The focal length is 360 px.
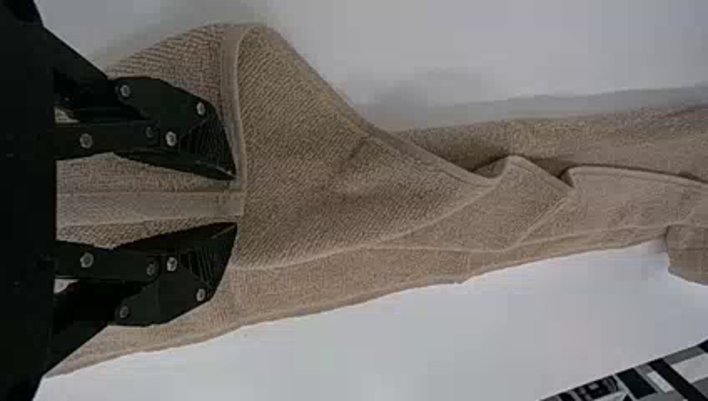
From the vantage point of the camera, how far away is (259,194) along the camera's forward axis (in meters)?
0.228

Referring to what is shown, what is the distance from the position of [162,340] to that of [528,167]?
291 millimetres

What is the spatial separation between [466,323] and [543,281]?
0.095 meters

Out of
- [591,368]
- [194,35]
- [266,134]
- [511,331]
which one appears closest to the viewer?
[194,35]

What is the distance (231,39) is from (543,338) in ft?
1.528

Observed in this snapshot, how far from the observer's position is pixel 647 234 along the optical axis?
0.367 metres

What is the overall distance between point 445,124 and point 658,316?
504 mm

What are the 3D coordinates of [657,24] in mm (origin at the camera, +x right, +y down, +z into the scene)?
(222, -131, 269)

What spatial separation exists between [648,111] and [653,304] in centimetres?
35.0

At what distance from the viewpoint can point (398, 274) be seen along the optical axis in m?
0.291

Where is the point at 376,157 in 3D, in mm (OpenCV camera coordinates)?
(11, -26, 226)

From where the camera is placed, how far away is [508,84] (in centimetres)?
25.8

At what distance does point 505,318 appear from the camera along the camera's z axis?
39.8cm

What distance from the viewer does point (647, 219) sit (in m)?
0.332

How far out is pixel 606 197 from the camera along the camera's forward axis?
308mm

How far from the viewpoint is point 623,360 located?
55.2 cm

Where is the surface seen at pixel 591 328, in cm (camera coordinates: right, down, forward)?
(30.6, 17.0, 47.3)

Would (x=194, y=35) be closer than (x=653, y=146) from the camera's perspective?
Yes

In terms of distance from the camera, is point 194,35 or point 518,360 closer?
point 194,35

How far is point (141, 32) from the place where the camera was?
18.3 cm

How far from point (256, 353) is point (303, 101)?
0.218m

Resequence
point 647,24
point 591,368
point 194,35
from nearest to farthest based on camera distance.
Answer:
1. point 194,35
2. point 647,24
3. point 591,368

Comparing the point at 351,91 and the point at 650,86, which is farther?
the point at 650,86
